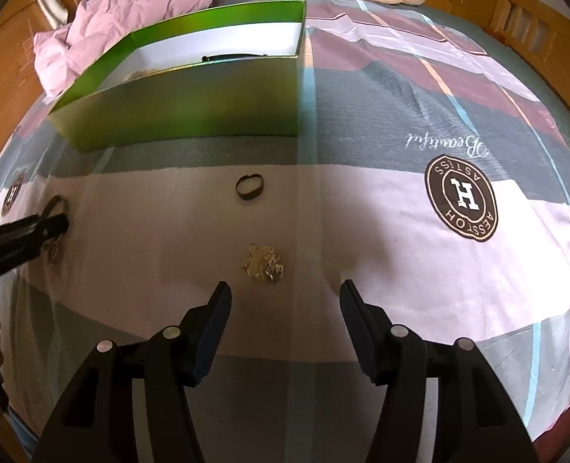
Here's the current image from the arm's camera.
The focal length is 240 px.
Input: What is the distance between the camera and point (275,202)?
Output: Estimated at 160 millimetres.
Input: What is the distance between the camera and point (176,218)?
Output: Estimated at 159 millimetres.
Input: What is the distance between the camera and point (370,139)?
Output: Estimated at 182 millimetres.
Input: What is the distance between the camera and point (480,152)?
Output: Estimated at 158 millimetres.
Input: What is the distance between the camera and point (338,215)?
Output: Estimated at 154 millimetres.
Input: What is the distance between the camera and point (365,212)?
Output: Estimated at 154 millimetres.
